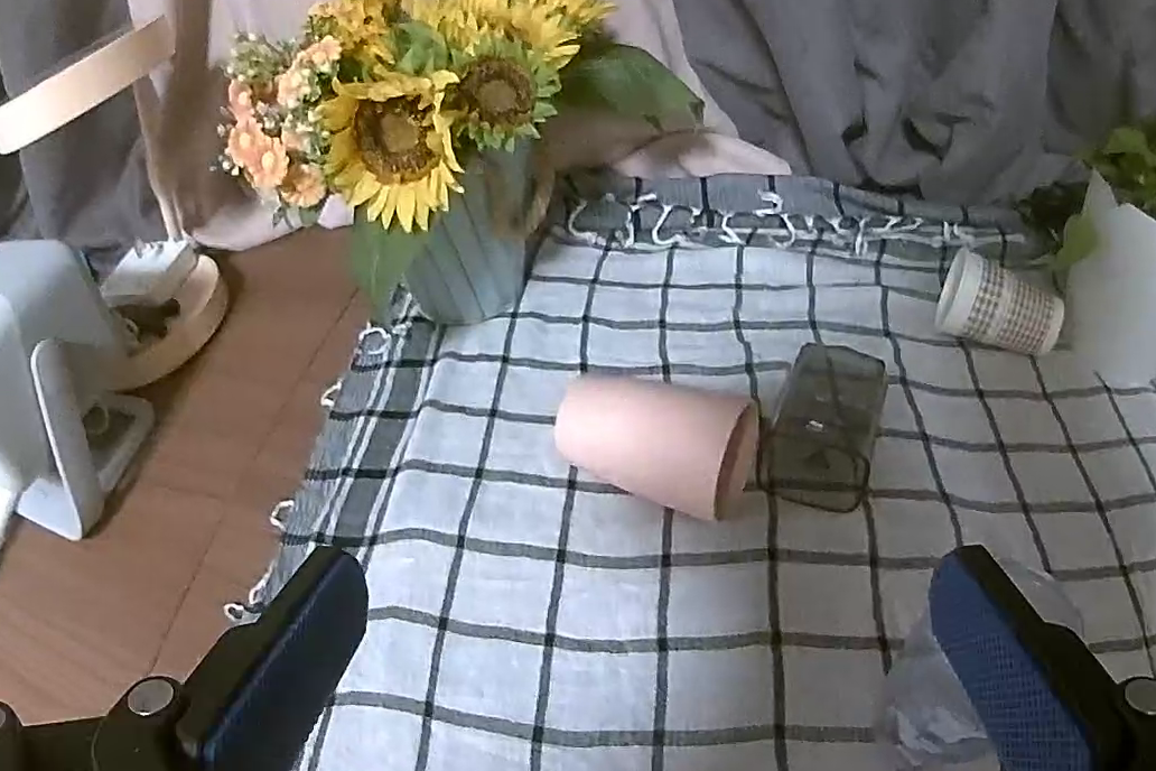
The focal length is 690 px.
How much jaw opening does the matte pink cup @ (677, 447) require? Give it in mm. I'd put it at 64 mm.
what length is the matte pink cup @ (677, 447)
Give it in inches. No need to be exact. Maybe 5 in.
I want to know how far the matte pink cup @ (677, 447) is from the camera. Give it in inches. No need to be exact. Looks like 14 in.
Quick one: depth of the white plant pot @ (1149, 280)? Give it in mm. Depth: 395 mm.
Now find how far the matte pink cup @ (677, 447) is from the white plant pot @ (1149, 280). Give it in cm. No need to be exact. About 36 cm.
